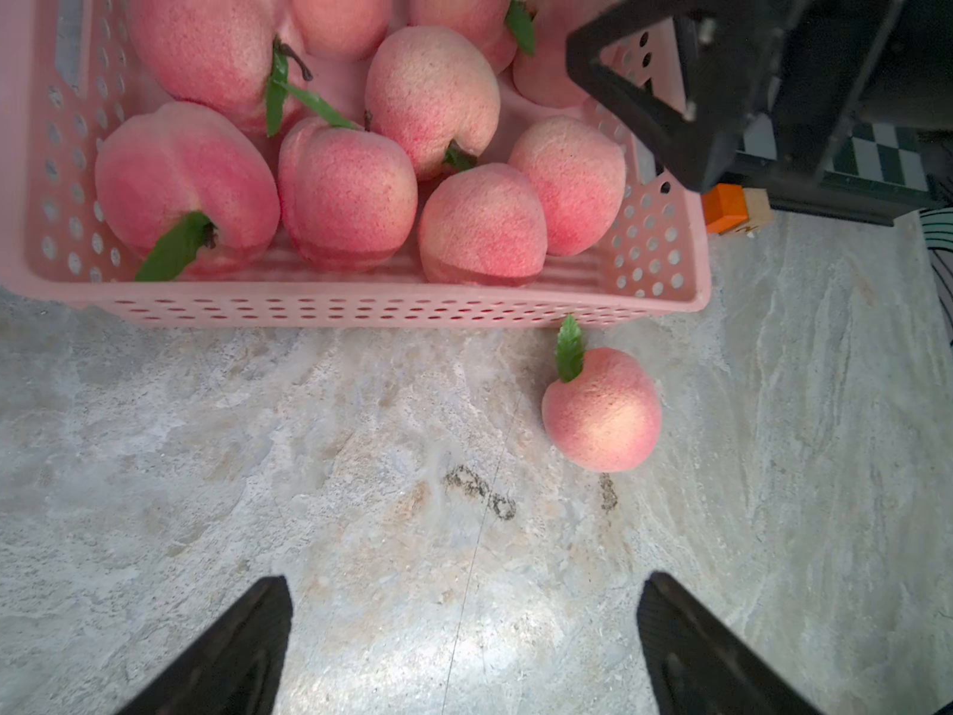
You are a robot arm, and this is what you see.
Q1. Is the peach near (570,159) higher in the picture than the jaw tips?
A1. Yep.

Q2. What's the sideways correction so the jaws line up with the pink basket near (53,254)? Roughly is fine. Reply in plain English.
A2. Something like 0.16 metres left.

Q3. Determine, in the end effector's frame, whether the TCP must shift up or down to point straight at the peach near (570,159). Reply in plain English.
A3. It's up in the gripper's frame.

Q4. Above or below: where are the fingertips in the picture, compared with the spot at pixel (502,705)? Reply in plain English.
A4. The fingertips appear above the spot at pixel (502,705) in the picture.

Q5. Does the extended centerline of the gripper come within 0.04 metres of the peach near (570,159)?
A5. nope

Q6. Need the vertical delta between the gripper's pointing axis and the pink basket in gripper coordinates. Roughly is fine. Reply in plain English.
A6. A correction of 0.05 metres up.

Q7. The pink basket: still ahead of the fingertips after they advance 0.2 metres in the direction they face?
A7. nope

